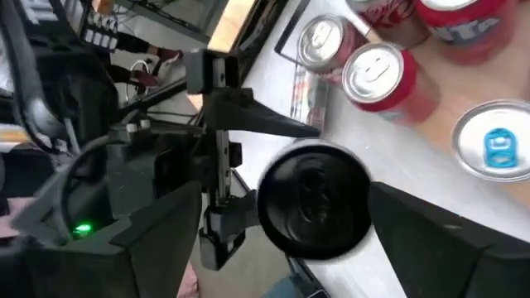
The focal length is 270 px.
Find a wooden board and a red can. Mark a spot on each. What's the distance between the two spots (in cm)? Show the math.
Wooden board: pixel (474, 85), depth: about 27.9 cm
Red can: pixel (391, 89), depth: about 22.3 cm
Difference across the image: about 11.6 cm
Depth difference = 27.9 - 22.3 = 5.6 cm
Total distance = sqrt(difference across the image^2 + depth difference^2) = sqrt(11.6^2 + 5.6^2) = 12.9 cm
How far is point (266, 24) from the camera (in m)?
0.544
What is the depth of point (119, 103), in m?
0.245
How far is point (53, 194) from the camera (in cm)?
19.6
